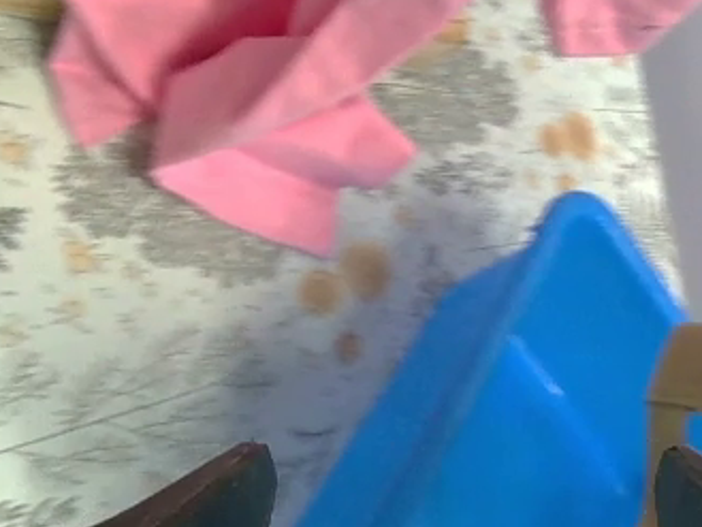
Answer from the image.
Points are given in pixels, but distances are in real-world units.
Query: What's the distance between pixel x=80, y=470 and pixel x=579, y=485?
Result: 378 mm.
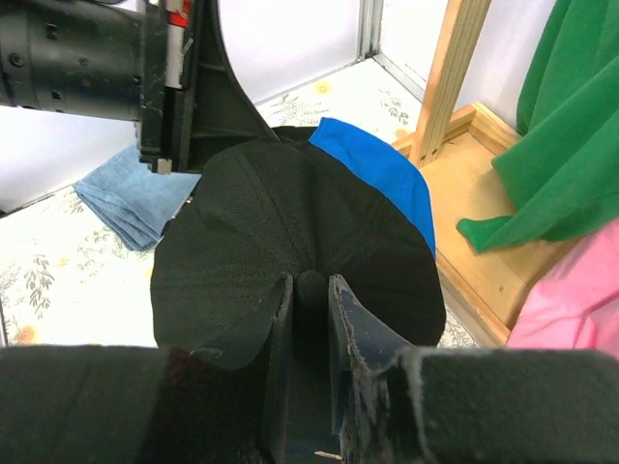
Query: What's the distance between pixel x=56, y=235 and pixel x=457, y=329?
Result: 575 mm.
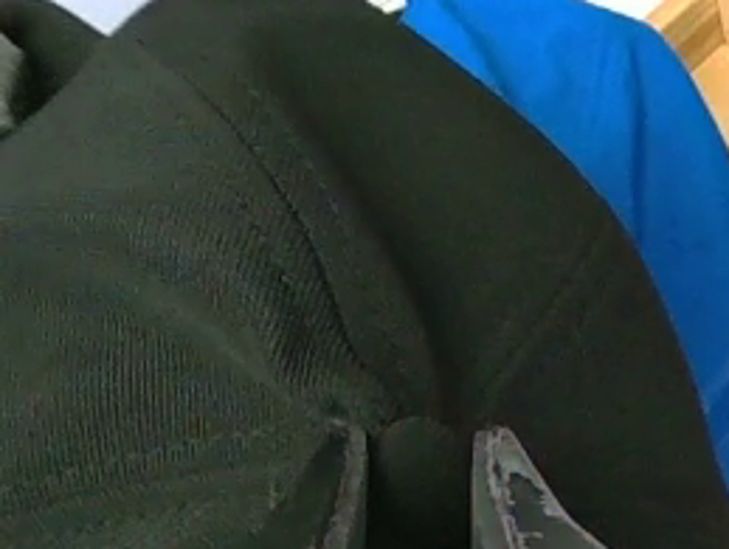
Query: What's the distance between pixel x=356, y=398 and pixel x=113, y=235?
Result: 43 mm.
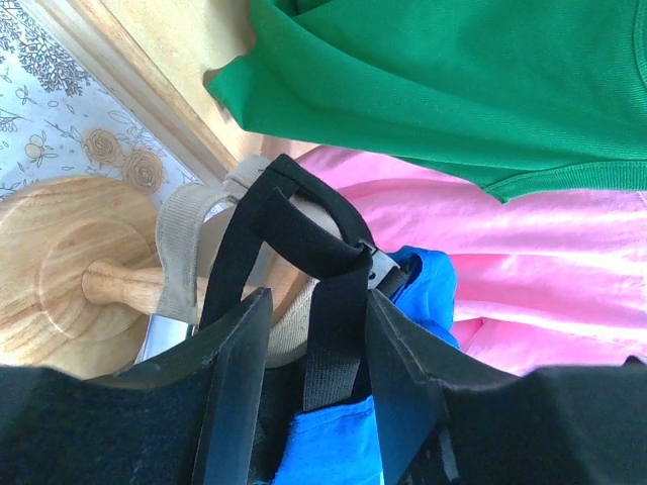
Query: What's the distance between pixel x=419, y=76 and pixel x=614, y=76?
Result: 139 mm.
